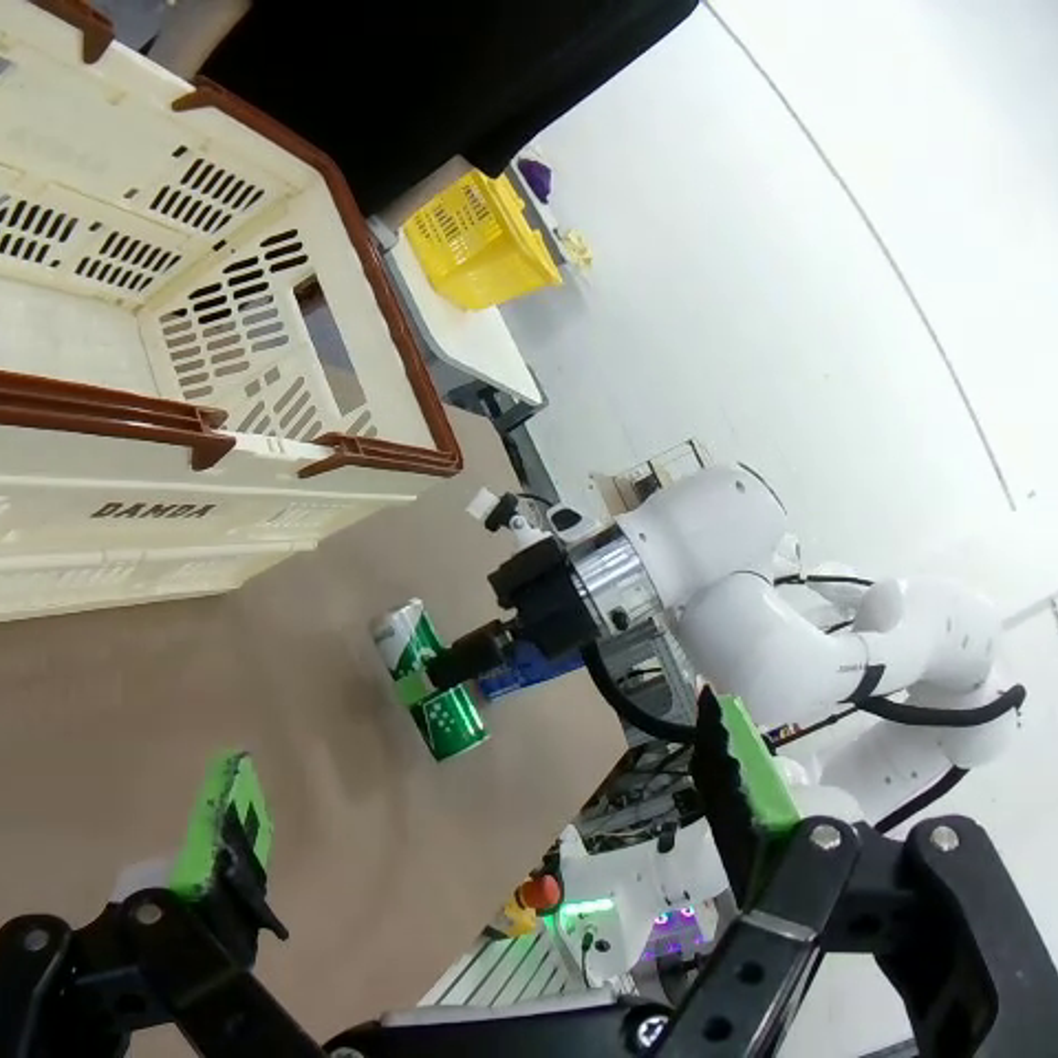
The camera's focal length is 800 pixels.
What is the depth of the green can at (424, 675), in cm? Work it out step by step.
Real span: about 13.7 cm
Opposite edges: (389, 610), (464, 750)
Apparent span = sqrt((464 - 389)^2 + (750 - 610)^2) = 159 px
Depth = focal length * real span / apparent span = 800 * 13.7 / 159 = 68.9 cm
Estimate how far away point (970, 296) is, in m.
3.673
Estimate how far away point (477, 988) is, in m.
0.833
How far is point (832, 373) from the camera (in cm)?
409.6
